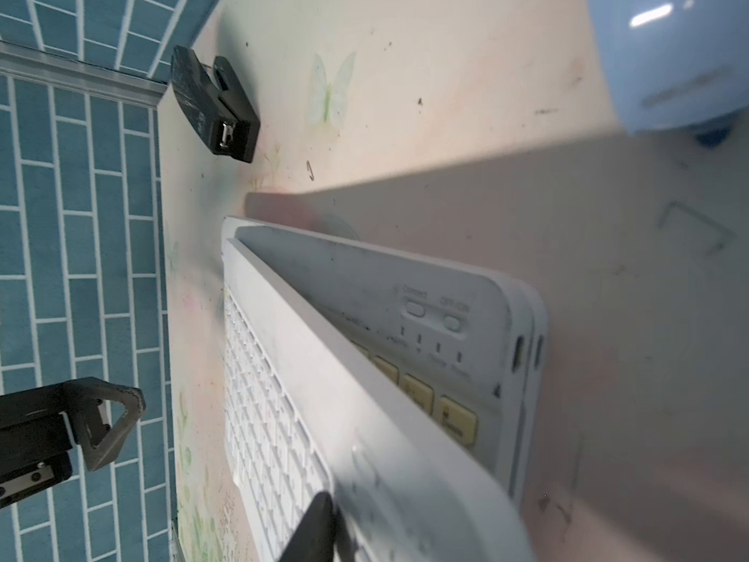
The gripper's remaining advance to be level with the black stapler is 20.8 cm.
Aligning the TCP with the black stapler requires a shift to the left.
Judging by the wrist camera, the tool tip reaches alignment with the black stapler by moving up.
